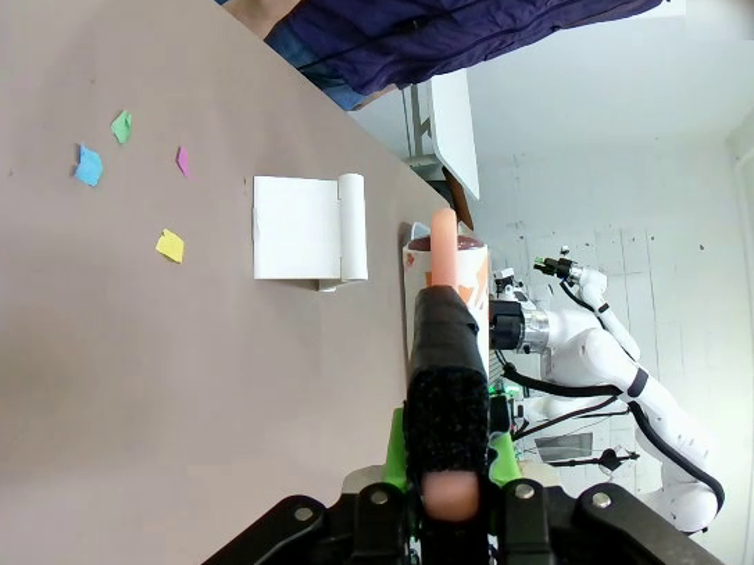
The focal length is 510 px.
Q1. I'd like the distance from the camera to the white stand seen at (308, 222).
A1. 0.491 m.

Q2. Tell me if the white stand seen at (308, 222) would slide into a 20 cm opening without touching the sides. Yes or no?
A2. Yes.

